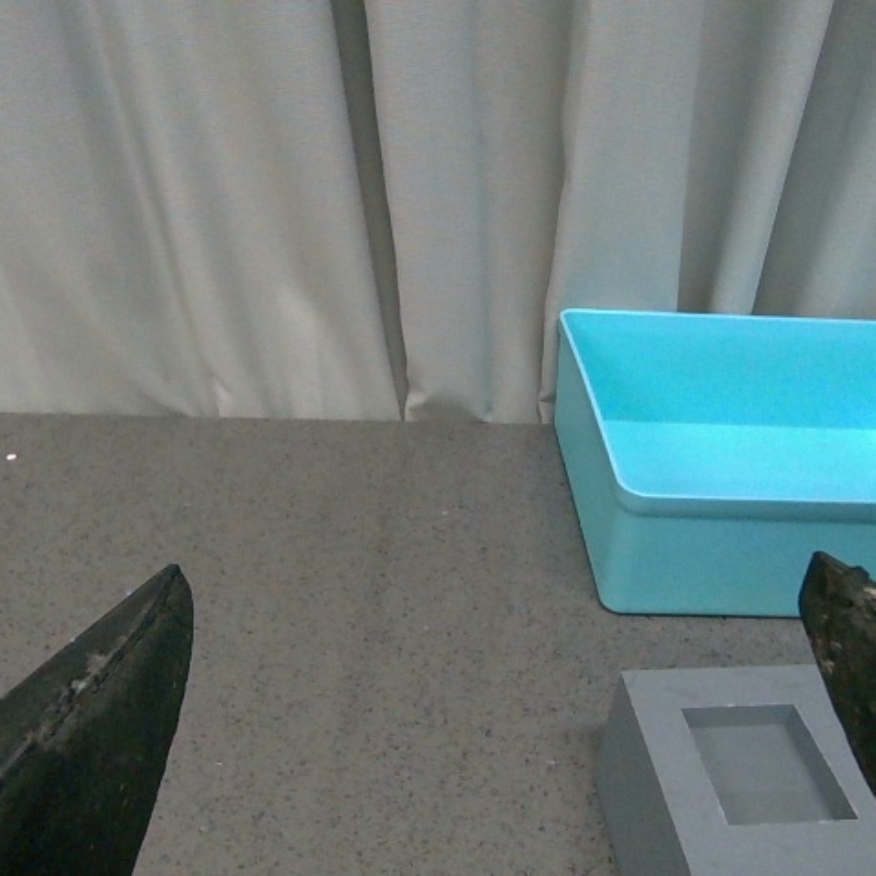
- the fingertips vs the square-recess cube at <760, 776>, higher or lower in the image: higher
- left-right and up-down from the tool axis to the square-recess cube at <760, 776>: right by 13.0 cm, down by 19.2 cm
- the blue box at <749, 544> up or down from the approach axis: down
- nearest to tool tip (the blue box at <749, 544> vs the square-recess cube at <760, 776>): the square-recess cube
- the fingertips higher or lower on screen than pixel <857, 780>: higher
